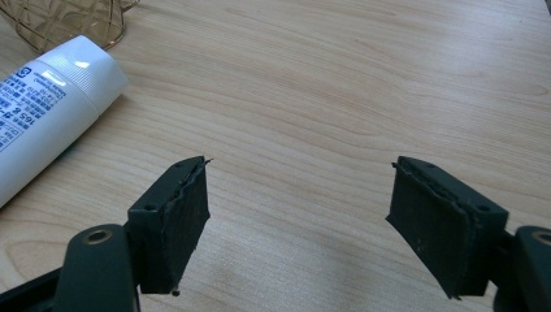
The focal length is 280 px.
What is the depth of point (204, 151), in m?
0.158
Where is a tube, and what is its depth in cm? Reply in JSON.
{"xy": [57, 92], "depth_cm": 13.5}
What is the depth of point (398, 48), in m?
0.222
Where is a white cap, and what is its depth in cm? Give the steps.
Pixel: (79, 60)
Endpoints: (73, 82), (101, 50)
Apparent size = √((101 - 73)² + (82 - 50)²) = 43 px
Actual size ≈ 2.3 cm
Depth = focal length × actual size / apparent size = 280 × 2.3 / 43 = 15.0 cm
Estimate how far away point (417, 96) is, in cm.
19.0
